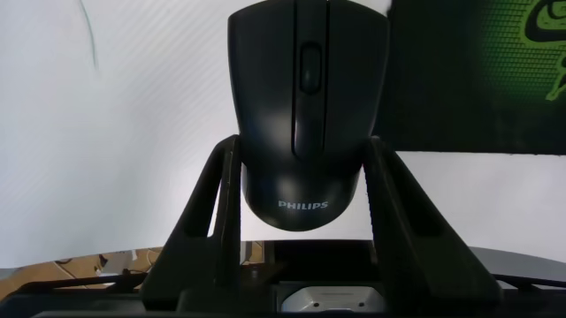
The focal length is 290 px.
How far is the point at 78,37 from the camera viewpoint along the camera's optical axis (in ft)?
0.65

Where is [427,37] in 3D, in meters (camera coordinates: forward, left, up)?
(0.212, -0.112, 0.090)

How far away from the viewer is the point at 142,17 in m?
0.19

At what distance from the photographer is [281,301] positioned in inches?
14.56

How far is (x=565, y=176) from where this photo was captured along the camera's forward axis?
0.958 ft

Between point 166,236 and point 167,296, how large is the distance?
253mm

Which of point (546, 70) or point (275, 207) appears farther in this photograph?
point (546, 70)

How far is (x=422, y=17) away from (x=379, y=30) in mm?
137

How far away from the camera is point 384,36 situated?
10.1 cm

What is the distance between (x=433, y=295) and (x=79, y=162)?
0.915ft

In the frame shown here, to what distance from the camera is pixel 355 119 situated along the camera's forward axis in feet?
0.35

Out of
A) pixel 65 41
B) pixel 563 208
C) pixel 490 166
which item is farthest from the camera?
pixel 563 208

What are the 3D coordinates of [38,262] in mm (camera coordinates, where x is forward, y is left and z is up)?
(303, 256, -112)

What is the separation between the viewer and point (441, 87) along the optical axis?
0.23 m

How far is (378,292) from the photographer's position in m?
0.37

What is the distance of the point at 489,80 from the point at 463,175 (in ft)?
0.31

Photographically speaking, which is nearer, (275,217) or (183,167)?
(275,217)
